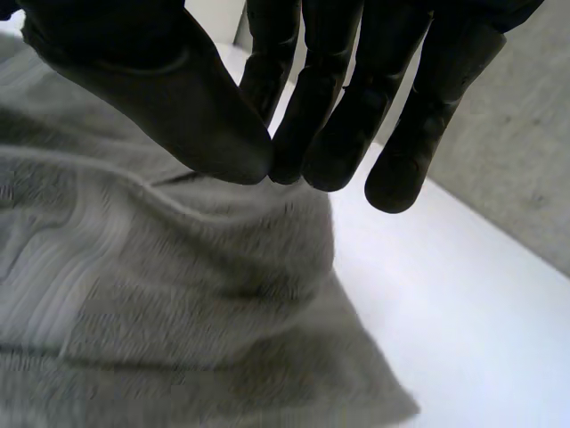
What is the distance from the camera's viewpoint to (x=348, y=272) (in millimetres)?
353

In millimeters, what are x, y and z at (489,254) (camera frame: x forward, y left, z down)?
(504, -300, 63)

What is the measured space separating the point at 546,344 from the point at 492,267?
11.8 centimetres

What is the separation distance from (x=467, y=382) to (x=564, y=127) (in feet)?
1.44

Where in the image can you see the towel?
[177,311]

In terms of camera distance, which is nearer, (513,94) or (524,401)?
(524,401)

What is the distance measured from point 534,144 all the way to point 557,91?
3.14 inches

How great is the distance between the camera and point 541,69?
52.1cm

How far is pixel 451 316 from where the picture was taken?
35.6cm

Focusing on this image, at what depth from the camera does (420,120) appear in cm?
11.6

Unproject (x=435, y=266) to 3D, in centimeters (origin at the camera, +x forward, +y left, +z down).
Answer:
(42.4, -18.6, 6.7)

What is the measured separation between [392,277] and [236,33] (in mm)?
792

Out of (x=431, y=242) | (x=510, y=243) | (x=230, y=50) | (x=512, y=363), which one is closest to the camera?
(x=512, y=363)

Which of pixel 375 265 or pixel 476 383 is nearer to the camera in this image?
pixel 476 383

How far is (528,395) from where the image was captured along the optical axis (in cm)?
30.2

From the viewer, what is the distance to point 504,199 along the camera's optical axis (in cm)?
58.3

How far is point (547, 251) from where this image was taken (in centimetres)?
55.5

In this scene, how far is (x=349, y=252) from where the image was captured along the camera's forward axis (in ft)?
1.25
